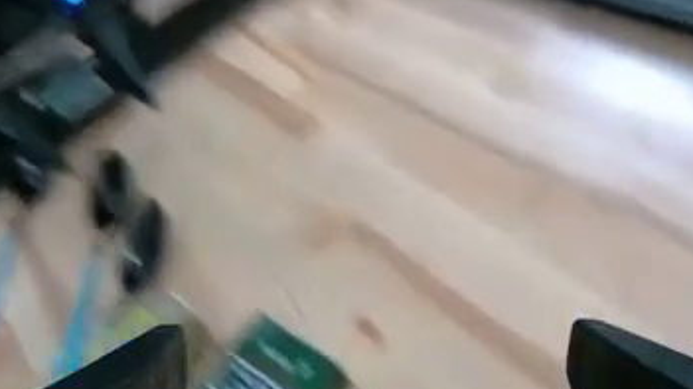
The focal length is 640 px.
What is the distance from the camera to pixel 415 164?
423 mm

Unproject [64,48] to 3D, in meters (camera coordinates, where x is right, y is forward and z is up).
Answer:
(-0.187, 0.431, 0.096)

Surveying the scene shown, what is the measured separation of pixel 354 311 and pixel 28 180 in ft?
1.060

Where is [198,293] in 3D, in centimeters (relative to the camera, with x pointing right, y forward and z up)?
(-9.4, 40.6, -6.3)

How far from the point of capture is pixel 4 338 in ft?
1.421

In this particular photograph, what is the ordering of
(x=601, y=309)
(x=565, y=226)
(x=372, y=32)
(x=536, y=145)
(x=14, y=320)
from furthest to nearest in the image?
(x=372, y=32)
(x=14, y=320)
(x=536, y=145)
(x=565, y=226)
(x=601, y=309)

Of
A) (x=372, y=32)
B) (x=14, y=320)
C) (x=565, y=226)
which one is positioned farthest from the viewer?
(x=372, y=32)

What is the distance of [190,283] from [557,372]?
0.233m

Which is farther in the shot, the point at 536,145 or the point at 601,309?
the point at 536,145

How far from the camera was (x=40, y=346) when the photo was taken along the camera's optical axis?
41.7cm

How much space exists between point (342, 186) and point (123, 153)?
21.7 centimetres

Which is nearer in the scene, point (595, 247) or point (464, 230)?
point (595, 247)

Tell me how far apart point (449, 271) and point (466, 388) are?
0.071 meters

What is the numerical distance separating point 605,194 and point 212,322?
23.9 centimetres

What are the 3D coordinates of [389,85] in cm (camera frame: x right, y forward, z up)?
(3.2, 48.7, 7.9)

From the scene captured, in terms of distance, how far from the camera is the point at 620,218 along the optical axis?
0.347 metres

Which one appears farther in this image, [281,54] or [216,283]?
[281,54]

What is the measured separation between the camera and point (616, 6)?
0.455 metres

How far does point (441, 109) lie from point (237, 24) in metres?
0.263

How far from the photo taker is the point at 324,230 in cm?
40.8

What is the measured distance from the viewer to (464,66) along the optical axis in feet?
1.559

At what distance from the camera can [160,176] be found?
50.4 cm

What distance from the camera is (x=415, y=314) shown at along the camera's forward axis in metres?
0.345
